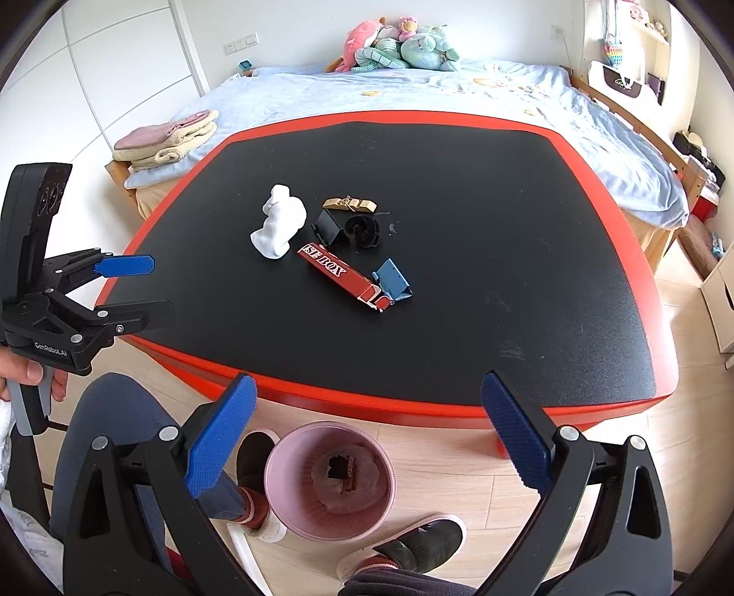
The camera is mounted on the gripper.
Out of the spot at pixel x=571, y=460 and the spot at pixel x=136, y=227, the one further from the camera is the spot at pixel x=136, y=227.
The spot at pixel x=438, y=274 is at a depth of nine inches.
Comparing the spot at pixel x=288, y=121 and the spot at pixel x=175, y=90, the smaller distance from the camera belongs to the spot at pixel x=288, y=121.
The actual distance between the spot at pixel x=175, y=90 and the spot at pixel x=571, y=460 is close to eighty-six inches.
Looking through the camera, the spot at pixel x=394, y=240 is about ten inches away.
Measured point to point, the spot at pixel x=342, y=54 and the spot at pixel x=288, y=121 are forty-seven inches apart.
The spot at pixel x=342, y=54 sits forty-five inches from the camera.
